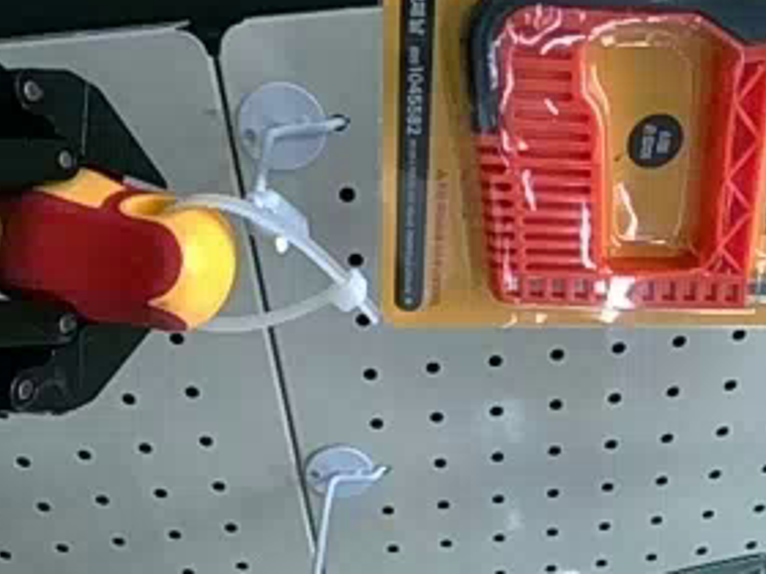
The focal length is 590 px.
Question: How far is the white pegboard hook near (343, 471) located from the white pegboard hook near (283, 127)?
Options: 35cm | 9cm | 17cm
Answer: 17cm

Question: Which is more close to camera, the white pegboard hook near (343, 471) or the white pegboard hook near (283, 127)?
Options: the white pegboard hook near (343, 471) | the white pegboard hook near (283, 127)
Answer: the white pegboard hook near (283, 127)

